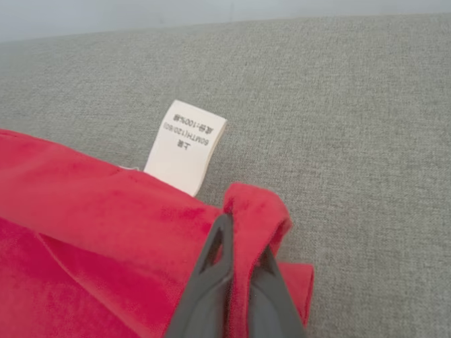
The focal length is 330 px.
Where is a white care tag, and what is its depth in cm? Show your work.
Location: (188, 145)
Edge pixels: (169, 183), (199, 108)
Span in pixels = sqrt((199 - 169)^2 + (183 - 108)^2) = 81 px
True span ≈ 3.1 cm
Distance from the camera = focal length * true span / span in pixels = 330 * 3.1 / 81 = 12.6 cm
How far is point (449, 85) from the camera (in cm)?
18.1
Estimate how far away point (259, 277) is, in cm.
7.4
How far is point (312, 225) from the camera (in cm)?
14.3
